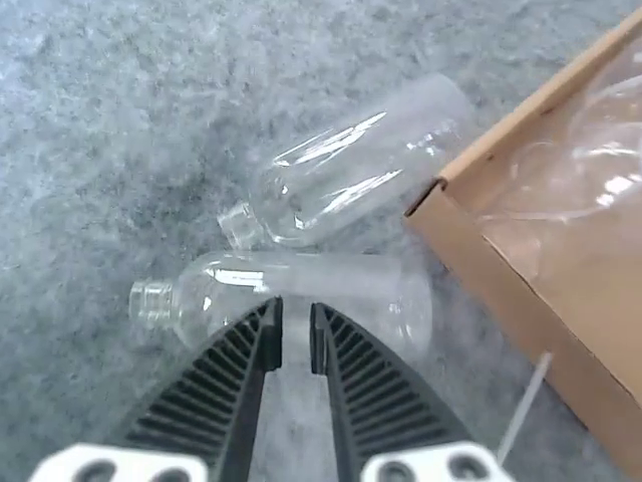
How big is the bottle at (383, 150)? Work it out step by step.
True size: about 14.8 cm
Opposite edges: (227, 236), (469, 103)
Apparent size = sqrt((469 - 227)^2 + (236 - 103)^2) = 276 px
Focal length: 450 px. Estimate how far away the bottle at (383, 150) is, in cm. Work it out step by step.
Depth = focal length * true size / apparent size = 450 * 14.8 / 276 = 24.1 cm
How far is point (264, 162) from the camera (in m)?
0.225
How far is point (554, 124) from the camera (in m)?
0.242
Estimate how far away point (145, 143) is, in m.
0.223
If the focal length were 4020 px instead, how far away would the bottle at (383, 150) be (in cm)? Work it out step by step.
Depth = focal length * true size / apparent size = 4020 * 14.8 / 276 = 215.6 cm
